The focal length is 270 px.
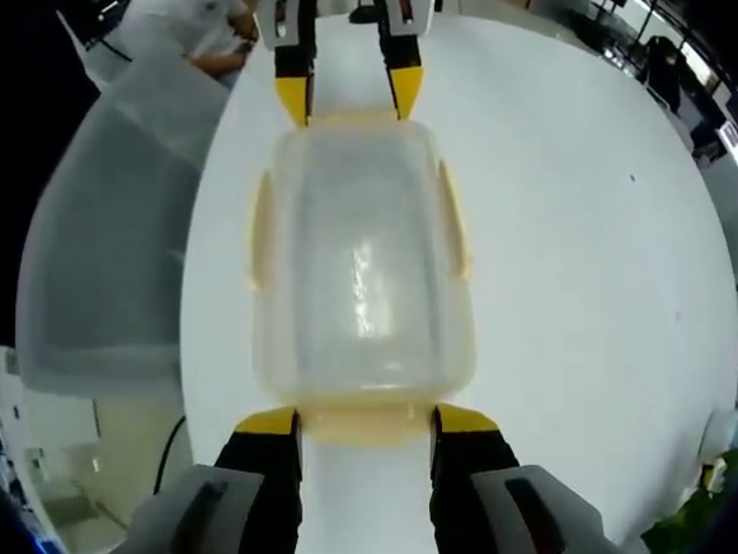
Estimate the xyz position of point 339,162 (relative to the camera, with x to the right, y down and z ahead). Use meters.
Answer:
(-0.023, -0.092, 0.200)

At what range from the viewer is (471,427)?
0.267 feet

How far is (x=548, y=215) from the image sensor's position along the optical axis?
22.0 centimetres

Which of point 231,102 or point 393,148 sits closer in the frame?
point 393,148

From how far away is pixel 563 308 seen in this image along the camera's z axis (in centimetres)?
19.5

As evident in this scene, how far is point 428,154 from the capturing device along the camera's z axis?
0.206 meters

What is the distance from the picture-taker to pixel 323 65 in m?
0.304

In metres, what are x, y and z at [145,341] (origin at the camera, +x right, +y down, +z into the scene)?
(-0.220, 0.063, 0.192)

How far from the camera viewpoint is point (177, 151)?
253mm

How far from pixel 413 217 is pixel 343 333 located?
0.307ft

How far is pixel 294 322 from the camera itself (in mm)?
175

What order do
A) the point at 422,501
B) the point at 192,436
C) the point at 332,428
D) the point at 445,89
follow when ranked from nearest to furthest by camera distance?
the point at 332,428, the point at 422,501, the point at 192,436, the point at 445,89

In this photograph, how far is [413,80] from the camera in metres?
0.138

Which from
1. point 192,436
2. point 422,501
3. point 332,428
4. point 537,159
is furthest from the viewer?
point 537,159

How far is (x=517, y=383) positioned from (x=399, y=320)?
117 millimetres

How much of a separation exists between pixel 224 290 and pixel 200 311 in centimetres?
3.4

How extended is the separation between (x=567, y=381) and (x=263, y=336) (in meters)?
0.265

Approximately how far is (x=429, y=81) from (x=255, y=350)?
1.210ft

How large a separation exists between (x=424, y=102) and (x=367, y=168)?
0.516 ft

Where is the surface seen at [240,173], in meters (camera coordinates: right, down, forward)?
(-0.138, -0.113, 0.253)

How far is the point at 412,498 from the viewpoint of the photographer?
0.161 m

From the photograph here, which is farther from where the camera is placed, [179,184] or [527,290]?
[179,184]

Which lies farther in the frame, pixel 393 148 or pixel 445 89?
pixel 445 89
